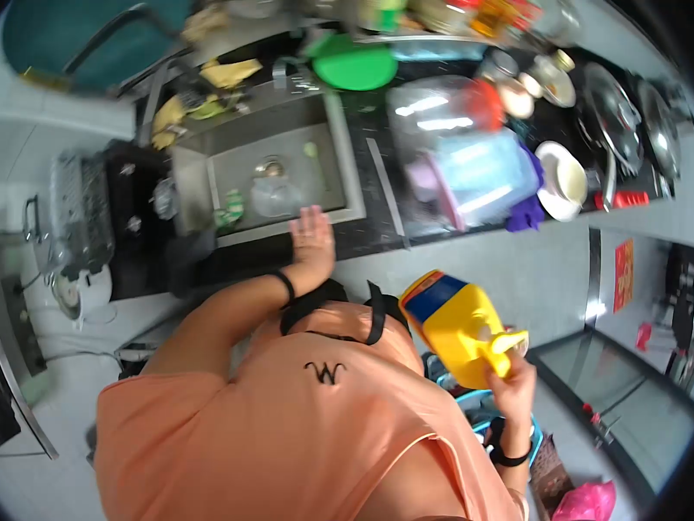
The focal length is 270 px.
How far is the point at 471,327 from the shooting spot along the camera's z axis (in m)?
0.346

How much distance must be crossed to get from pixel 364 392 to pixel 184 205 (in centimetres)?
71.3

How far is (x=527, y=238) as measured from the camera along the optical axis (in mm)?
1340

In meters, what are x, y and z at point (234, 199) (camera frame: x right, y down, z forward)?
(-0.342, -0.187, 0.750)

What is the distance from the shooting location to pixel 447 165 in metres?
0.518

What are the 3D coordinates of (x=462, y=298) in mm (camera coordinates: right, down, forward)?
(187, 61, 398)

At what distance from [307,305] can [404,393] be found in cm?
27.3

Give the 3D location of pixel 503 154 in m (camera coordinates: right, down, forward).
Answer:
(0.359, -0.236, 0.491)

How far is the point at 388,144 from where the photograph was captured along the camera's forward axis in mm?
570

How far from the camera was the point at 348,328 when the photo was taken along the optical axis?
1.445ft

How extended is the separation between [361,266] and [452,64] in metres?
1.161

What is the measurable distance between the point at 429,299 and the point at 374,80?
460 millimetres

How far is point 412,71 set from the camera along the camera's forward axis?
1.655 ft

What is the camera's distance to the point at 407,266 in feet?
4.511

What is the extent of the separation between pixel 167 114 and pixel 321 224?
22.43 inches

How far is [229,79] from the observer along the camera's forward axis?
459 mm

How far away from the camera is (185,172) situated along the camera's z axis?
0.638 m

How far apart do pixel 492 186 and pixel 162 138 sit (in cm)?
85.6
